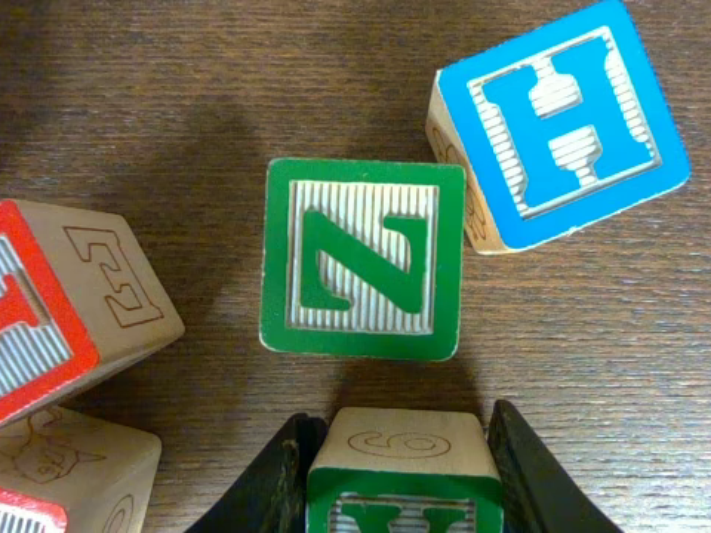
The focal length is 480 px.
1. Quick one: point column 436, row 224 or point column 304, row 120, which is farther out from the camera?
point column 304, row 120
2. how far is point column 64, row 259 from point column 304, row 120 in real life
Answer in cm. Just the number.
5.4
3. What's the z-distance of point column 422, row 396 from the camera (cm)? Just the number.
10.5
